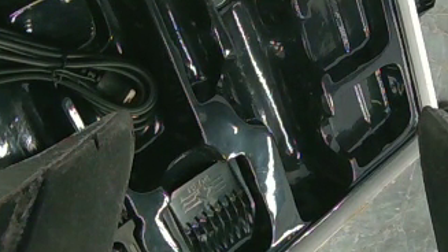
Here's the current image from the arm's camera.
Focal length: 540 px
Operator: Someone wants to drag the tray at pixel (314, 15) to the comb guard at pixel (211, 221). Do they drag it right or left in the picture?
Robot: Left
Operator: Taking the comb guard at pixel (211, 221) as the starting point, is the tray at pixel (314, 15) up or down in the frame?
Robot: Up
